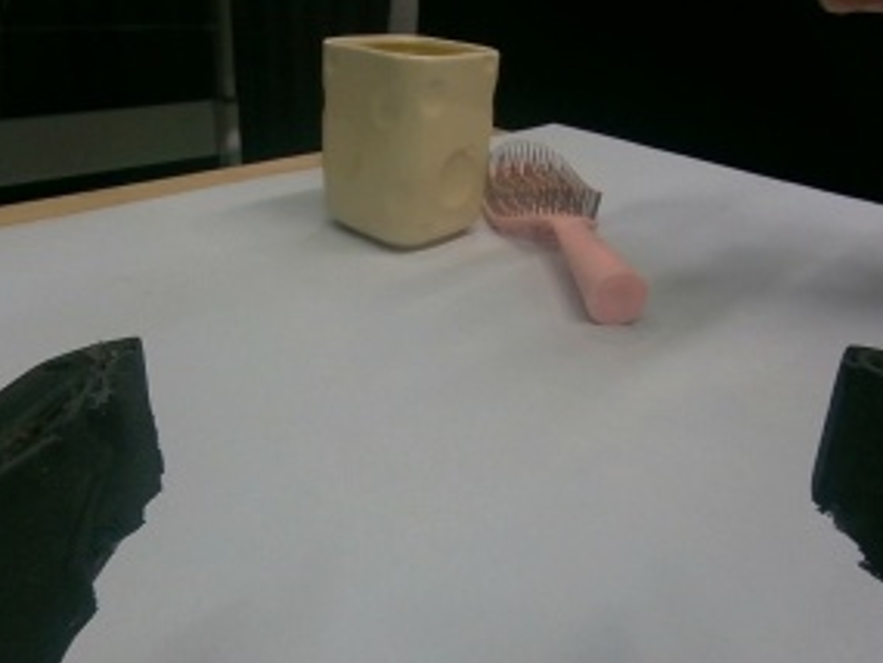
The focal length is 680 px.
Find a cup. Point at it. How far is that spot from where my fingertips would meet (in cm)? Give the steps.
Where the fingertips would meet: pixel (478, 386), depth ≈ 11.4 cm
Cup: pixel (410, 137), depth ≈ 36.4 cm
Ahead = object depth - fingertip depth = 36.4 - 11.4 = 25.0 cm
Right of the fingertips ≈ -1.5 cm
Down from the fingertips ≈ -11.8 cm
Total distance = √(ahead² + right² + down²) = √(25.0² + (-1.5)² + (-11.8)²) = 27.7 cm
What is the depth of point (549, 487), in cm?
23.2
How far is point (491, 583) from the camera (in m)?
0.195
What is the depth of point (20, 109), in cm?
170.2
